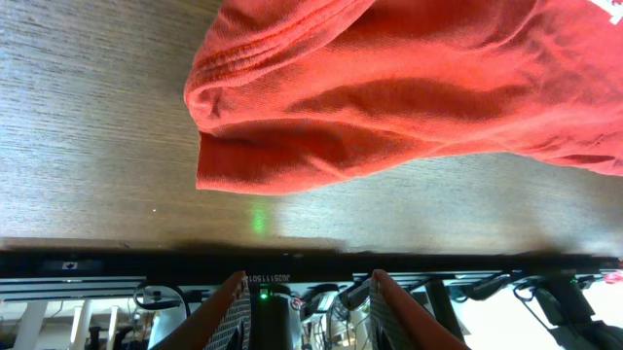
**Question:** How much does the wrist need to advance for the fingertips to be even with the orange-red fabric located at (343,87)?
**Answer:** 2.5in or so.

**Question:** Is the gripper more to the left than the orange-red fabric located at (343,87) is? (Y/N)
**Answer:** Y

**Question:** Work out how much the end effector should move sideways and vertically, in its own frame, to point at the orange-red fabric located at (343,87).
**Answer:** Move 0.5in right and 1.8in up.

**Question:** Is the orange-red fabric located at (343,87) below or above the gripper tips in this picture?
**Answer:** The orange-red fabric located at (343,87) appears above the gripper tips in the picture.

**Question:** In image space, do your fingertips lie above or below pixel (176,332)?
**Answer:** In the photo, the fingertips are above pixel (176,332).

